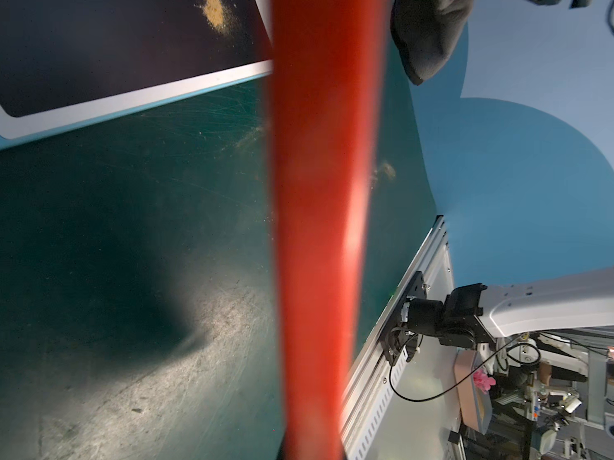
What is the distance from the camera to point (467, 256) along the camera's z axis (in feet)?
2.366

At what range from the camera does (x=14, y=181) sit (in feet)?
0.515

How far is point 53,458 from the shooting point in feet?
0.531

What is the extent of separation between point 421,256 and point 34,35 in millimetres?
606

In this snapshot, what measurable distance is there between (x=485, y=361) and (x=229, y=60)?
0.874 metres

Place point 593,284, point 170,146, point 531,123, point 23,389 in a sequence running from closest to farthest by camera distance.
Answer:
point 23,389 < point 170,146 < point 593,284 < point 531,123

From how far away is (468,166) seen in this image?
0.618 meters

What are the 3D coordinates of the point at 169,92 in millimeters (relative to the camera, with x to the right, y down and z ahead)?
(-105, -97, 219)

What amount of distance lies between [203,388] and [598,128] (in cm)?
70.8

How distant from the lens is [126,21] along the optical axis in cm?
20.0

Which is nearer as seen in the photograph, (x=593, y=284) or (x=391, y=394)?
(x=593, y=284)

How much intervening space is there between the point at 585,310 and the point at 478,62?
428 millimetres

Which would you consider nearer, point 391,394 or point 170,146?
point 170,146

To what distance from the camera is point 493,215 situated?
63.9 cm

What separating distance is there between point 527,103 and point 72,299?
69.9 centimetres

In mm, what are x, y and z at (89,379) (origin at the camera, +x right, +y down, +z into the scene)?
(-140, 90, 176)

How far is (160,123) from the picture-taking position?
21.4 cm

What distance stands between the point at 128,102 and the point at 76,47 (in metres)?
0.035

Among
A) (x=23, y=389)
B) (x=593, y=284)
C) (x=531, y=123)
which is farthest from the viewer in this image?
(x=531, y=123)

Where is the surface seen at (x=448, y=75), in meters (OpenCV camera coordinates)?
(0.277, -0.281, 0.557)

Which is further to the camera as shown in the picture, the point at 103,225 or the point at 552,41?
the point at 552,41

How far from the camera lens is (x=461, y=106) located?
0.571 m

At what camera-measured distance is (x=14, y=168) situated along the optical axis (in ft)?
0.516
